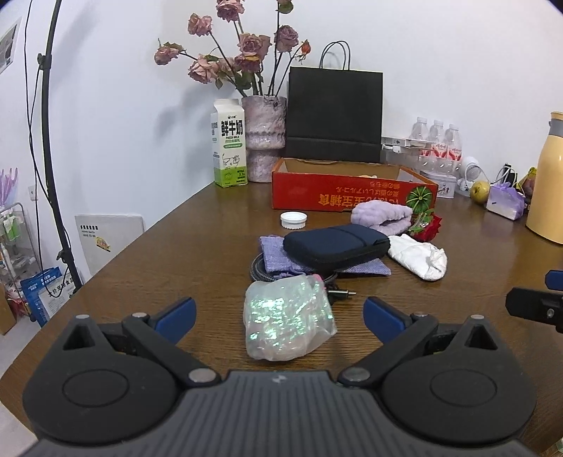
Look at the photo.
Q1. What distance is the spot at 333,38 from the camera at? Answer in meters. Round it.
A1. 0.62 meters from the camera.

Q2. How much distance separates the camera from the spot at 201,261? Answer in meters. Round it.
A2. Its depth is about 0.31 meters.

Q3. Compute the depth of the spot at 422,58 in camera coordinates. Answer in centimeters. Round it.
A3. The spot at 422,58 sits about 60 centimeters away.

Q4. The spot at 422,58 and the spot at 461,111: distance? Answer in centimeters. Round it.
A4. Approximately 22 centimeters.

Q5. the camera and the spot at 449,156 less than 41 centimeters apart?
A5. no

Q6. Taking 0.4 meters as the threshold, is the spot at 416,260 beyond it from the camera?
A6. no

